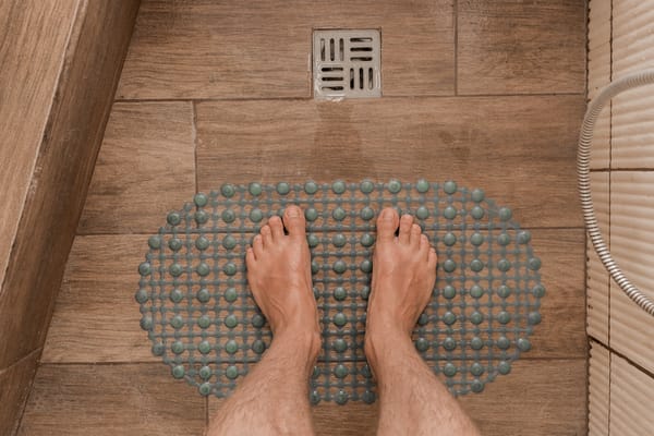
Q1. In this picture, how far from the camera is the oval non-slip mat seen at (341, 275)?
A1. 1.51 m

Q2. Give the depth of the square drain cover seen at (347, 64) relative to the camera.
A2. 1.48 m

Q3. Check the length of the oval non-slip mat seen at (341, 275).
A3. 0.69 m

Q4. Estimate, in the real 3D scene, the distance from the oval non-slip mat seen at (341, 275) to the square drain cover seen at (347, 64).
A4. 0.36 m

